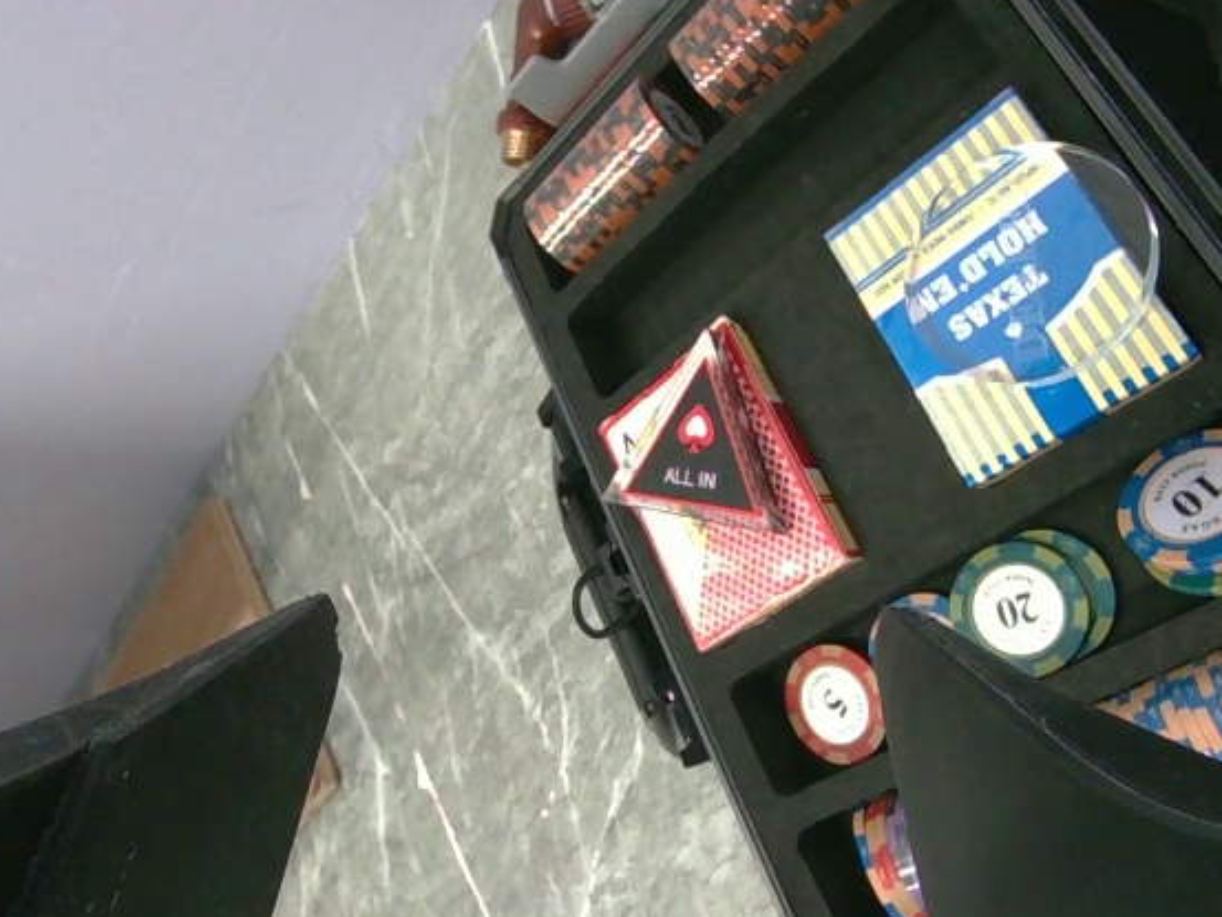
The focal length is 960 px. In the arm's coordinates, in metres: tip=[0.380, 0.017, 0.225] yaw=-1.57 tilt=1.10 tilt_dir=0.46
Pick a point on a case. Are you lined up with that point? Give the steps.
Case: at (942, 40)
Spot straight below the gripper: (1014, 592)
Error right in the picture: about -0.017 m
Error up in the picture: about 0.170 m
Picture right, in the arm's axes = (cos(yaw), sin(yaw)) = (cos(-1.57), sin(-1.57)) = (0.001, -1.000)
Picture up, in the arm's axes = (-sin(yaw), cos(yaw)) = (1.000, 0.001)
Move = error right * picture right + error up * picture up = -0.017 * (0.001, -1.000) + 0.170 * (1.000, 0.001) = (0.170, 0.017) m
New position = tip + move = (0.380, 0.017) + (0.170, 0.017) = (0.550, 0.034) m
Distance to move = sqrt(0.170^2 + 0.017^2) = 0.171 m
Lined up (within 0.02 m)? 0.171 >= 0.02, so no
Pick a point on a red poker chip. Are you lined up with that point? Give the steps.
Red poker chip: at (831, 692)
Spot straight below the gripper: (1014, 592)
Error right in the picture: about -0.061 m
Error up in the picture: about -0.035 m
Picture right, in the arm's axes = (cos(yaw), sin(yaw)) = (cos(-1.57), sin(-1.57)) = (0.001, -1.000)
Picture up, in the arm's axes = (-sin(yaw), cos(yaw)) = (1.000, 0.001)
Move = error right * picture right + error up * picture up = -0.061 * (0.001, -1.000) + (-0.035) * (1.000, 0.001) = (-0.035, 0.061) m
New position = tip + move = (0.380, 0.017) + (-0.035, 0.061) = (0.345, 0.078) m
Distance to move = sqrt((-0.035)^2 + 0.061^2) = 0.070 m
Lined up (within 0.02 m)? 0.070 >= 0.02, so no
